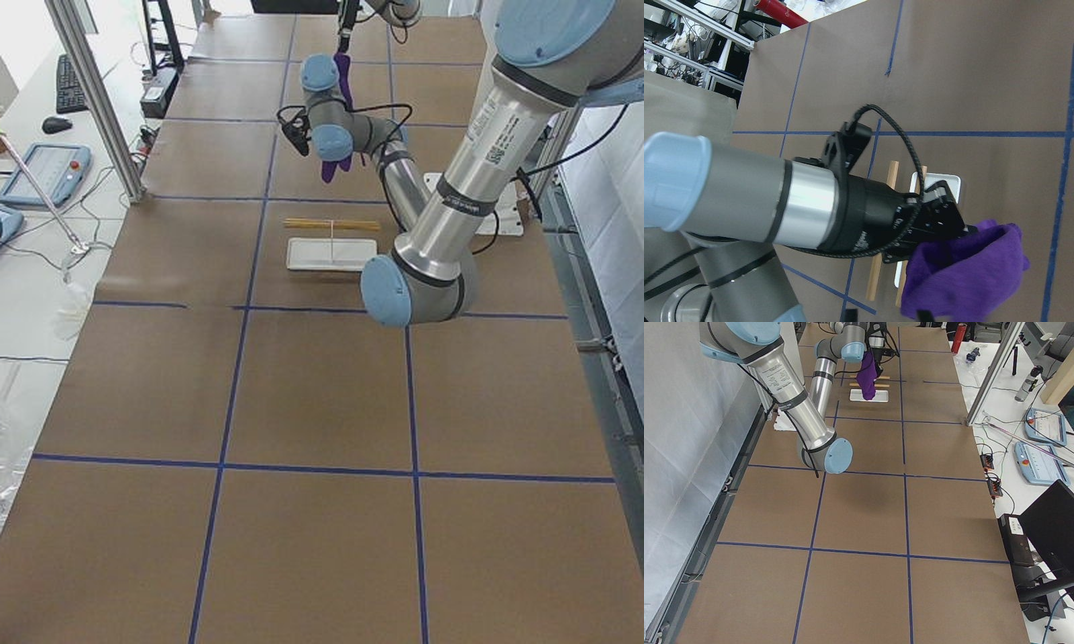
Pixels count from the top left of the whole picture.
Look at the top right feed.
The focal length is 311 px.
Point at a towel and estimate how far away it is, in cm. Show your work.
Location: (966, 277)
Edge pixels: (906, 270), (1024, 270)
Size in pixels = 1024 - 906 = 118 px
Real size ≈ 12.8 cm
Distance from the camera = focal length · real size / size in pixels = 311 · 12.8 / 118 = 33.7 cm
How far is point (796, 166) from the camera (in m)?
0.281
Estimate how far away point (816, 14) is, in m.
1.239
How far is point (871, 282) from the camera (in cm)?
53.7
